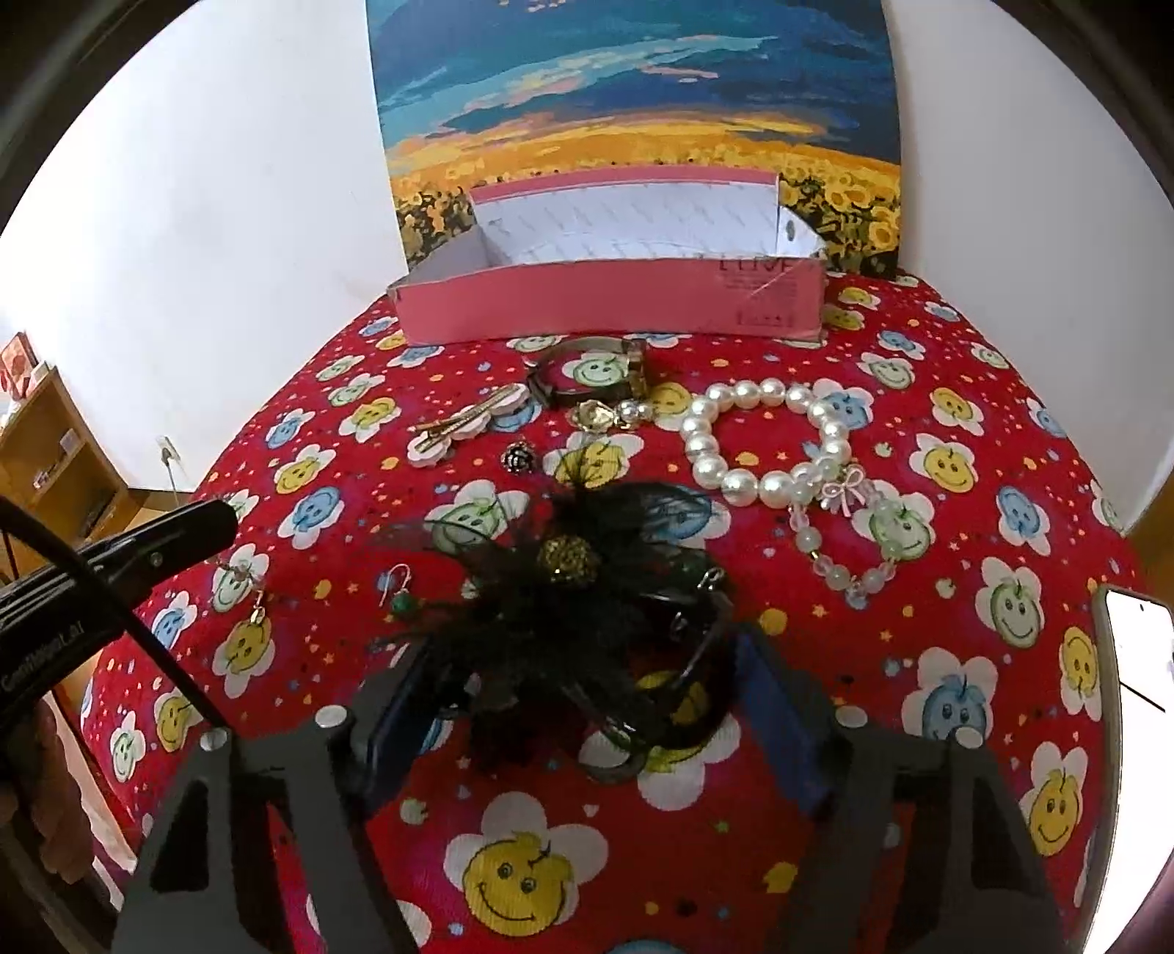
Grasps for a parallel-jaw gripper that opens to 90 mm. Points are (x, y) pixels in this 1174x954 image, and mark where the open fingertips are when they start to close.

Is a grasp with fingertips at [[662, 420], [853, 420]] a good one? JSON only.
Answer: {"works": true}

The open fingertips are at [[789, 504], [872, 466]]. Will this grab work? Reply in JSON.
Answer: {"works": false, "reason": "finger_hits_object"}

